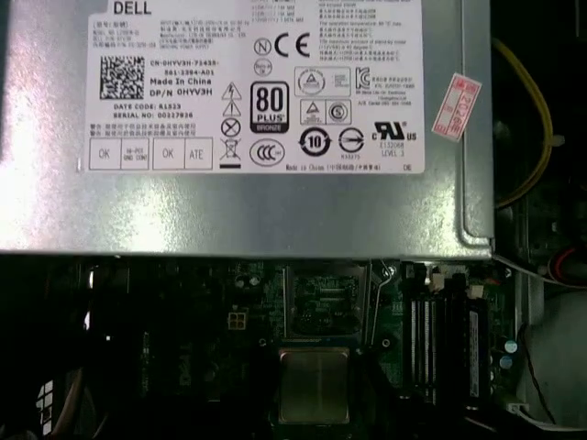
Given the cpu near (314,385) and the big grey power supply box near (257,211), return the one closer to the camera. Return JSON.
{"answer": "big grey power supply box"}
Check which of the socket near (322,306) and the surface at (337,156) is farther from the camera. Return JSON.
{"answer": "socket near (322,306)"}
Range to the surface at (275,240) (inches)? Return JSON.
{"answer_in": 3.2}
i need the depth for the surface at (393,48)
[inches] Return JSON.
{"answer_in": 3.3}
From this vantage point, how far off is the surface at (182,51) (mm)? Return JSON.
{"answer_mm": 83}
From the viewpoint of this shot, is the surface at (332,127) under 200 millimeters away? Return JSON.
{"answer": true}
